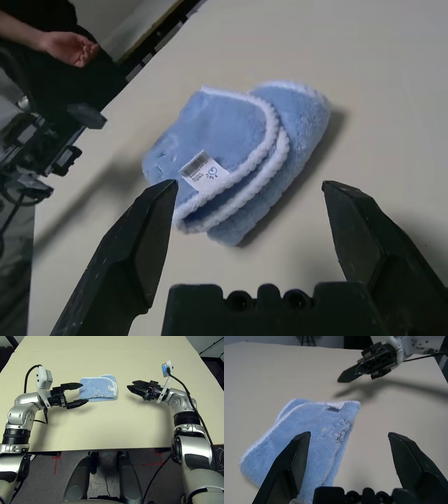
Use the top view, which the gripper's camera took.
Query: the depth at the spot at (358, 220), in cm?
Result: I'd say 9.1 cm.
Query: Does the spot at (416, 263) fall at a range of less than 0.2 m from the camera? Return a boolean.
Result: true
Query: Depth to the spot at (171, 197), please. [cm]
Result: I'd estimate 11.9 cm.
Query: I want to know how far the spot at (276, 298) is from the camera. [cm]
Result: It's about 6.4 cm away.
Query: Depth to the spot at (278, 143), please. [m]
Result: The camera is 0.195 m from the spot at (278, 143).
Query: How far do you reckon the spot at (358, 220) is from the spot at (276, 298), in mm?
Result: Best guess: 44 mm.
